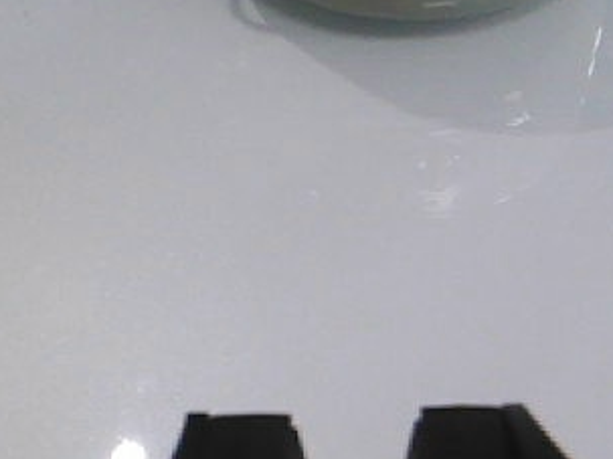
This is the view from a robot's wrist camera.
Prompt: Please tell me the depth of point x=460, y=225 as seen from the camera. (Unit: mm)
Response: About 469 mm from the camera.

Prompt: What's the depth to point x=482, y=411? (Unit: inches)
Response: About 4.7 in.

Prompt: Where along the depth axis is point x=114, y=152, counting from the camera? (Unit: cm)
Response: I'd say 52.2 cm.

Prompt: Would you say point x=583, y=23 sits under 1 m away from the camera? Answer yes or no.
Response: Yes.

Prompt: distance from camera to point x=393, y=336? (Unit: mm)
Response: Estimated at 426 mm.

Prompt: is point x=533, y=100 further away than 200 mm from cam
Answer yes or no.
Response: Yes.

